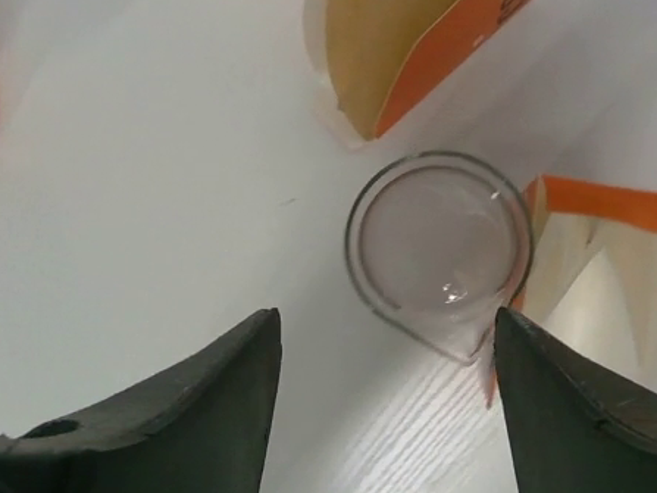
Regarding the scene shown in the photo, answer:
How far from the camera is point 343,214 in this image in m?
0.360

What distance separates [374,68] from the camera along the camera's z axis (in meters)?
0.299

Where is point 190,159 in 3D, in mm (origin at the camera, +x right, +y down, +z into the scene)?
(-87, -55, 378)

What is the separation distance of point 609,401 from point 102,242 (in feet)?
1.193

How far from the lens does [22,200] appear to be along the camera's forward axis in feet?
1.316

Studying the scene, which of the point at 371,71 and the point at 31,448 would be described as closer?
the point at 31,448

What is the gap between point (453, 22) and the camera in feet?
0.916

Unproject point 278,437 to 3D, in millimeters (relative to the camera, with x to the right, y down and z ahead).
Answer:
(-31, 122, 369)

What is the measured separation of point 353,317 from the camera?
1.179 ft

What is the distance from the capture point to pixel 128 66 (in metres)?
0.386

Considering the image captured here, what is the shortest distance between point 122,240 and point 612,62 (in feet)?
1.068

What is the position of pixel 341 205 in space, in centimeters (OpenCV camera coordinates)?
(0.9, -2.6, 36.0)

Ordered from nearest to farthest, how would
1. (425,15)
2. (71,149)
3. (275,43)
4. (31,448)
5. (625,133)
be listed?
1. (31,448)
2. (425,15)
3. (625,133)
4. (275,43)
5. (71,149)

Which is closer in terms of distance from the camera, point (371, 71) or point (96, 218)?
point (371, 71)

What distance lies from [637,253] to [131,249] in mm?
301

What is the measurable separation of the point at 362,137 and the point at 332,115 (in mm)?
23

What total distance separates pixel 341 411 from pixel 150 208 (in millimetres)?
178

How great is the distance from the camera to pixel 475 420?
0.345 metres

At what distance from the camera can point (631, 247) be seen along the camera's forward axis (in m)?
0.218

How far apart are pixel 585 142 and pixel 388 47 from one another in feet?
0.442

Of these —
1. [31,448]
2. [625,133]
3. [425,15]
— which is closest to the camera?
[31,448]

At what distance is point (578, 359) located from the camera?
0.100 meters
